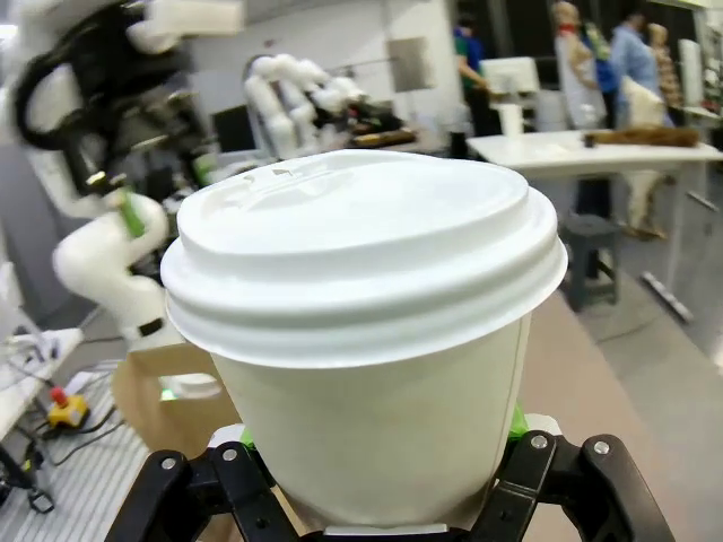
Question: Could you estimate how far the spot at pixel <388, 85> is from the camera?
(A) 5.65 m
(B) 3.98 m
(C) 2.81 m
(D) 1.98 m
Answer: A

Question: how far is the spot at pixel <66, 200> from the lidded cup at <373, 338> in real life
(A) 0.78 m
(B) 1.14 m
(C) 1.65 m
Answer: A

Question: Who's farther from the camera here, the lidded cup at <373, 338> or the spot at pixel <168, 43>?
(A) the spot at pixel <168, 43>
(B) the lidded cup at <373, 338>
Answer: A

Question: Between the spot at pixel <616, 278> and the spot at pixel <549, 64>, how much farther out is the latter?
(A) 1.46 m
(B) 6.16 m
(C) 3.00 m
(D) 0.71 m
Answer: C

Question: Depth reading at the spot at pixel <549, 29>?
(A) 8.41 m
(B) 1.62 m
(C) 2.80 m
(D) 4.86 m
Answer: D

